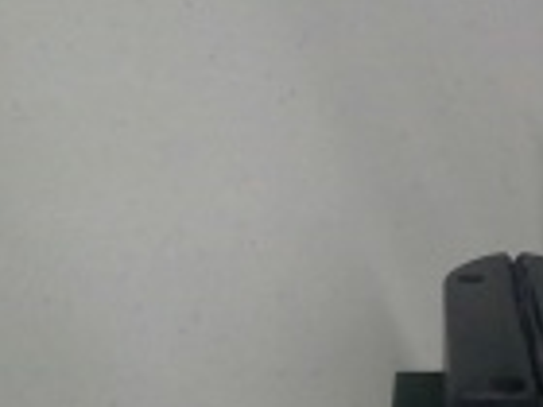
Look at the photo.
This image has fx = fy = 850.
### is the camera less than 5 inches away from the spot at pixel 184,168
nope

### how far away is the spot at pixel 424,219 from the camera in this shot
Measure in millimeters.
143 millimeters

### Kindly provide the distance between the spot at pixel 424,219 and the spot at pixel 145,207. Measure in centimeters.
4.7 centimeters

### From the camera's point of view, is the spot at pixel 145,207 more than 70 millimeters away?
yep

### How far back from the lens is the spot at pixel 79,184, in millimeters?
154 millimeters

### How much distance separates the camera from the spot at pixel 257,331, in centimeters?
14.1 centimeters

